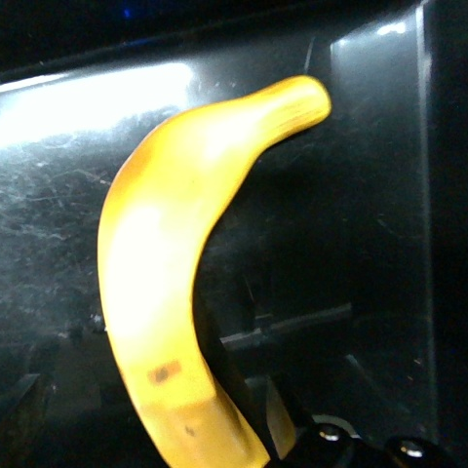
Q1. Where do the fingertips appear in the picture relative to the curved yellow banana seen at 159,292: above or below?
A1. Below.

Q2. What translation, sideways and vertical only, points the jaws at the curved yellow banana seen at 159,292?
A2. 0.3 centimetres to the right, 4.7 centimetres up.

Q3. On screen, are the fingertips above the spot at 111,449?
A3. Yes.

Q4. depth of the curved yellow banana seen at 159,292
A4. 12.8 centimetres.

